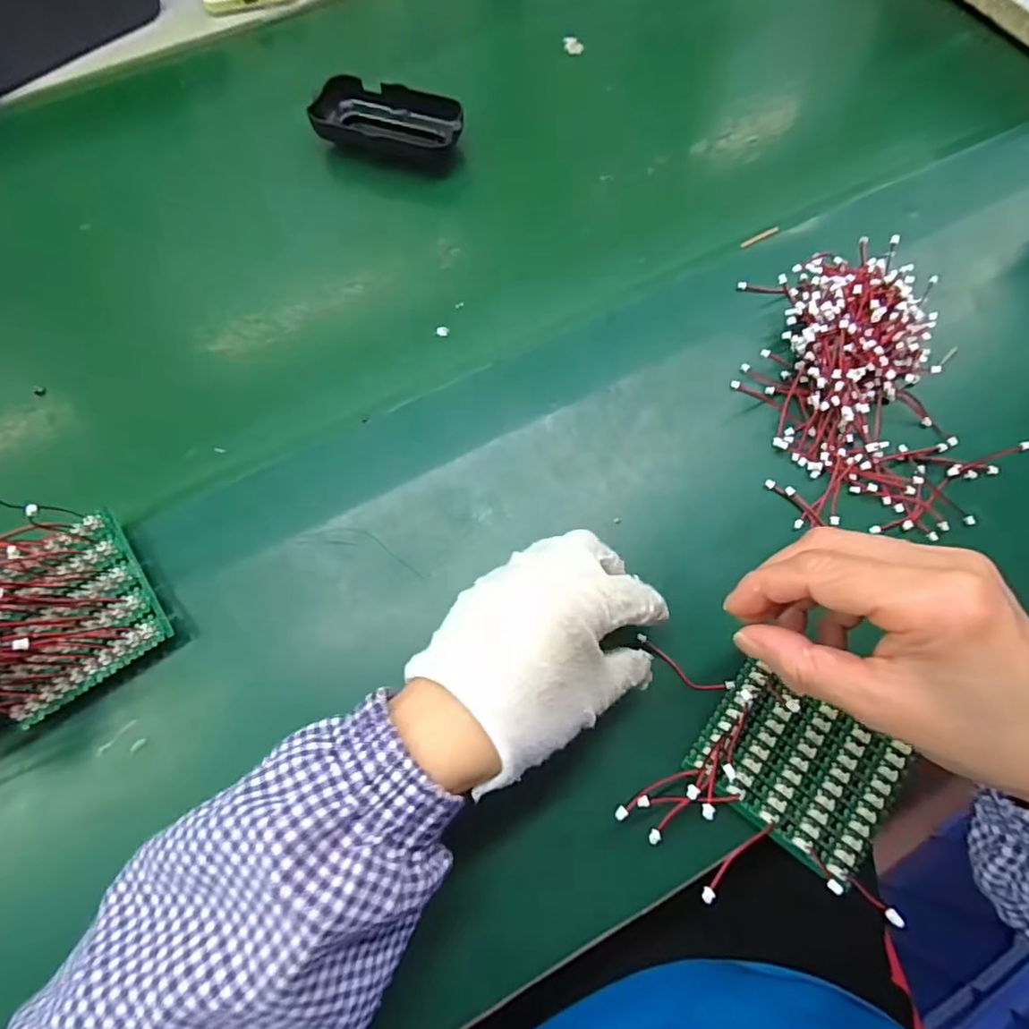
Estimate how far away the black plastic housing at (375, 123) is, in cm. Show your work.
Edge pixels: (311, 102), (459, 141)
Actual size ≈ 11.6 cm
Apparent size = √((459 - 311)² + (141 - 102)²) = 153 px
Focal length ≈ 560 px
Depth = focal length · actual size / apparent size = 560 · 11.6 / 153 = 42.5 cm
